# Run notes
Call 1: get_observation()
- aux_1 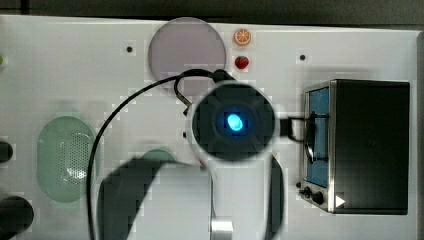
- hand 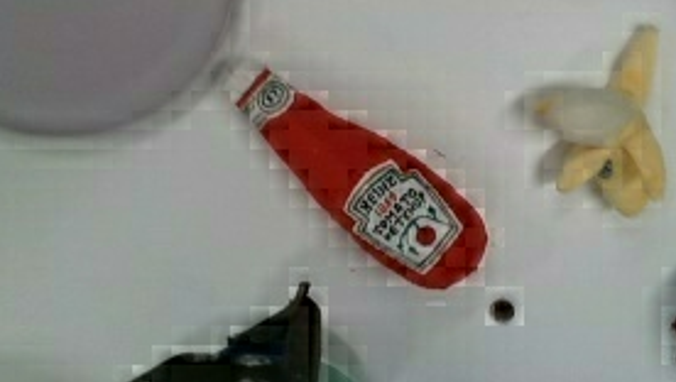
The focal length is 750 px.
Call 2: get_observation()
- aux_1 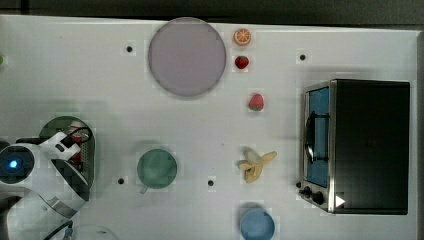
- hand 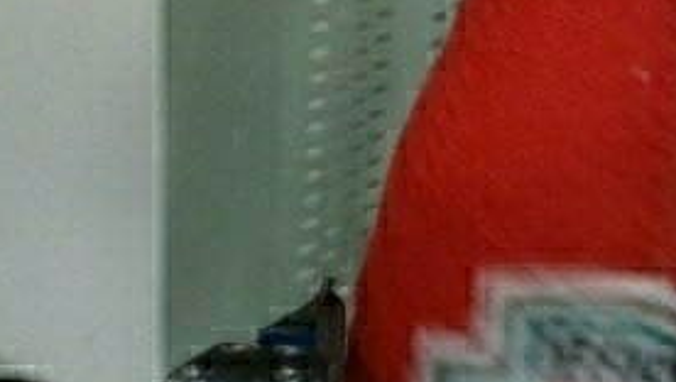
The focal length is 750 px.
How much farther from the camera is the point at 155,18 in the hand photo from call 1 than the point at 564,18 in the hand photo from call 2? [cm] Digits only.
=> 32.6
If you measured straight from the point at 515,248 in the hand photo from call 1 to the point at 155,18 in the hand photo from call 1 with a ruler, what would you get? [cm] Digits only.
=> 28.8
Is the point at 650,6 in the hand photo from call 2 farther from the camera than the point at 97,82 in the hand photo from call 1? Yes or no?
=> No.
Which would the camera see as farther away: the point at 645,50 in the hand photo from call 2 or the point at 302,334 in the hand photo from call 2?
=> point at 645,50 in the hand photo from call 2
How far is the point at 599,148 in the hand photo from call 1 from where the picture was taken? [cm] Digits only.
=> 50.8
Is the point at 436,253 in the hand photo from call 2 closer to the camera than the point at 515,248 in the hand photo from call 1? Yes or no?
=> Yes.
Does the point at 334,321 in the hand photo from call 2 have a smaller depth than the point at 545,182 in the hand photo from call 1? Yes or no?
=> Yes.
